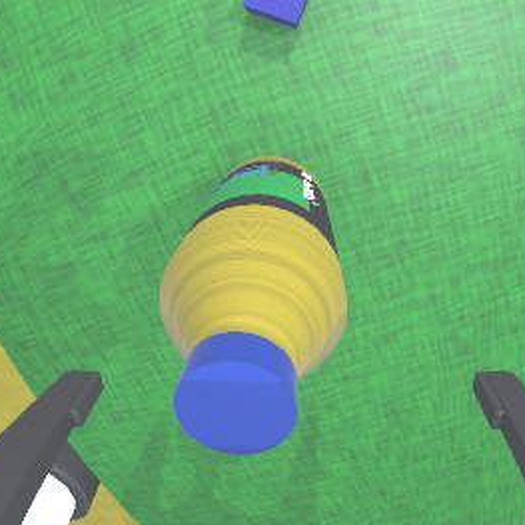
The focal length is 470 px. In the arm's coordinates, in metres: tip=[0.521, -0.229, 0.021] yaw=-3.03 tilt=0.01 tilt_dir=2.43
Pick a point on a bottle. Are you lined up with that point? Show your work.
Bottle: pixel (258, 296)
Going straight down, the gripper lands at: (287, 316)
Gap right in the image: about -0.007 m
Gap up in the image: about 0.006 m
Image right, in the arm's axes = (cos(yaw), sin(yaw)) = (cos(-3.03), sin(-3.03)) = (-0.994, -0.111)
Image up, in the arm's axes = (-sin(yaw), cos(yaw)) = (0.111, -0.994)
Move = gap right * image right + gap up * image up = -0.007 * (-0.994, -0.111) + 0.006 * (0.111, -0.994) = (0.008, -0.005) m
Goal = tip + move = (0.521, -0.229) + (0.008, -0.005) = (0.529, -0.234) m
Distance to move = sqrt(0.008^2 + (-0.005)^2) = 0.009 m
Lined up (within 0.02 m)? 0.009 < 0.02, so yes
